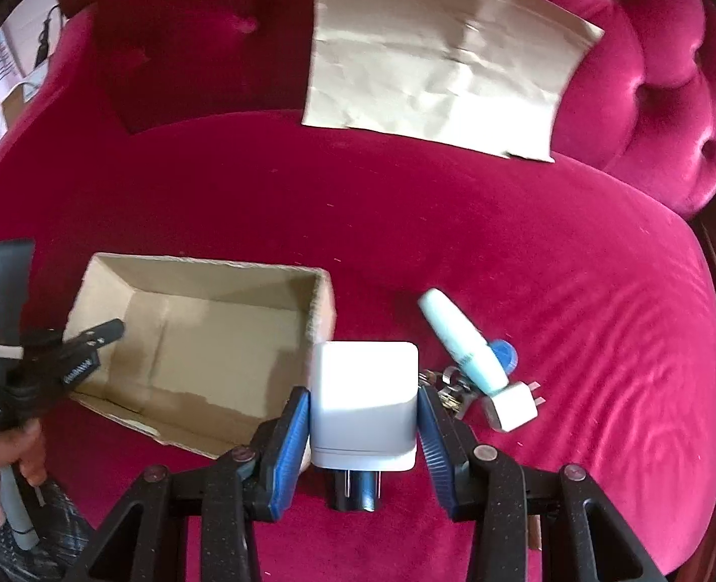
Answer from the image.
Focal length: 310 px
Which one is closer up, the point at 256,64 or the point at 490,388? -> point at 490,388
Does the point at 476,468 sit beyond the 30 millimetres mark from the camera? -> yes
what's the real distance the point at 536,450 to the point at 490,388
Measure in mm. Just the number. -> 73
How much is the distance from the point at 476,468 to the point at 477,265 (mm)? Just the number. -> 211
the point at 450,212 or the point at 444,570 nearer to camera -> point at 444,570
